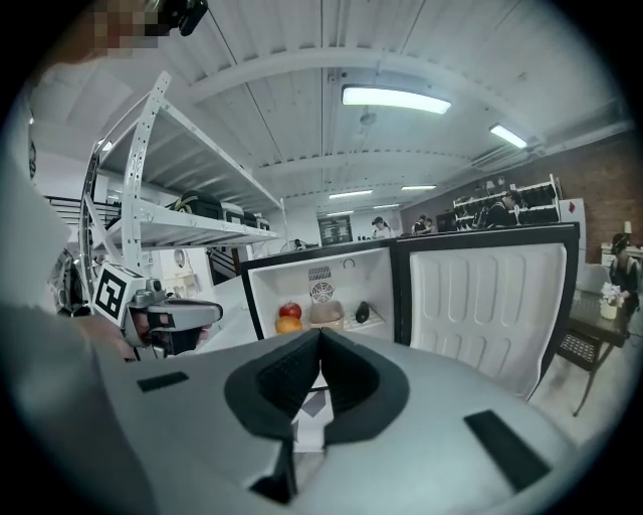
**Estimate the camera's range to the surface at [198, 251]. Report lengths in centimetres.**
About 329.6 centimetres from the camera.

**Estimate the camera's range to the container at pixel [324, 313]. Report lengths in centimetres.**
About 48.6 centimetres from the camera.

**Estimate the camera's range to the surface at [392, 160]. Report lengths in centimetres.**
About 288.0 centimetres from the camera.

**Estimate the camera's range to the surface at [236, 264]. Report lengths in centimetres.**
About 433.0 centimetres from the camera.

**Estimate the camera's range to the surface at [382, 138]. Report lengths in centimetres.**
About 213.3 centimetres from the camera.

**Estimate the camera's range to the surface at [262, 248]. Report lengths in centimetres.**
About 222.4 centimetres from the camera.

